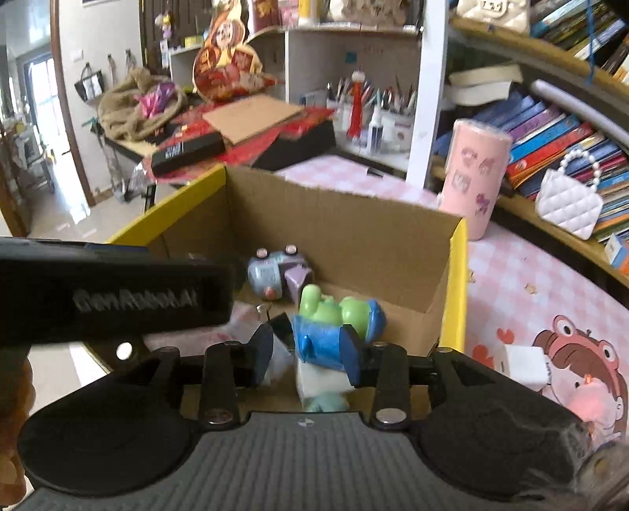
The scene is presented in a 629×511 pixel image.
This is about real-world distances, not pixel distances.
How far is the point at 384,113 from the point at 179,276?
68.4 centimetres

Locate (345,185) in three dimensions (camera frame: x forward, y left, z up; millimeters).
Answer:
(514, -74, 137)

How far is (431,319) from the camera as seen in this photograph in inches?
9.43

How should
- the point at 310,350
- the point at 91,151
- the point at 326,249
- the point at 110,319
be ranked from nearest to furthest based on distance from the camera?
the point at 110,319 → the point at 310,350 → the point at 326,249 → the point at 91,151

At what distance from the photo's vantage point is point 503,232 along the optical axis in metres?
0.414

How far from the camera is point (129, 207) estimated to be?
1.955 metres

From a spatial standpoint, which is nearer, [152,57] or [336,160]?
[336,160]

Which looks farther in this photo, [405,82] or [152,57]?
[152,57]

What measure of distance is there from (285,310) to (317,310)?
0.062m

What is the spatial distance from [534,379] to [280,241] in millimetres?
296

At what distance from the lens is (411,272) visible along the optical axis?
0.263 meters

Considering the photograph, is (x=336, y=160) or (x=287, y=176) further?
(x=336, y=160)

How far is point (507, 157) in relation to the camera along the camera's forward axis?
1.020ft

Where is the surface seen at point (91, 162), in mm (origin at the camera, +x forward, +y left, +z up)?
(1847, 1761, 813)

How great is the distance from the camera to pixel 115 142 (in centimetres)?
83.9

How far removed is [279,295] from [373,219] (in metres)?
0.116

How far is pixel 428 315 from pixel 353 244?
0.336ft

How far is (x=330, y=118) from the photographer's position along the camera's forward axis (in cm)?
63.1

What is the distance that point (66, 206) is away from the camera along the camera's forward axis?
2.009 meters

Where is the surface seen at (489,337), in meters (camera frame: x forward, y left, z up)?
(0.262, -0.198, -0.082)

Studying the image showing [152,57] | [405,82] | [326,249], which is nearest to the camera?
[326,249]

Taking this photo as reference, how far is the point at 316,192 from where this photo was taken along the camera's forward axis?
0.259m

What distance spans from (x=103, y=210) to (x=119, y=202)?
0.161m
